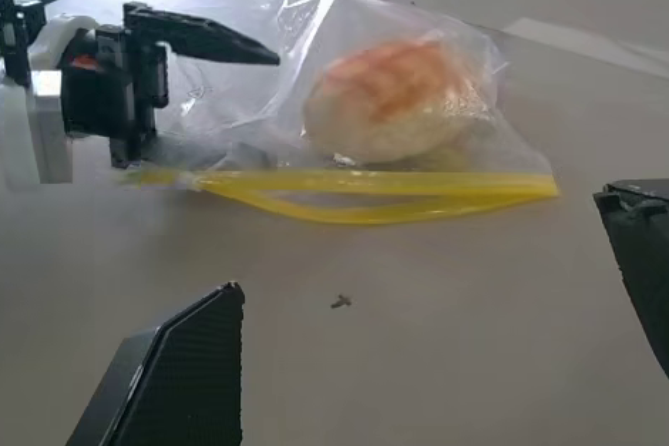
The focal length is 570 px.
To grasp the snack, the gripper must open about 3.6 inches.
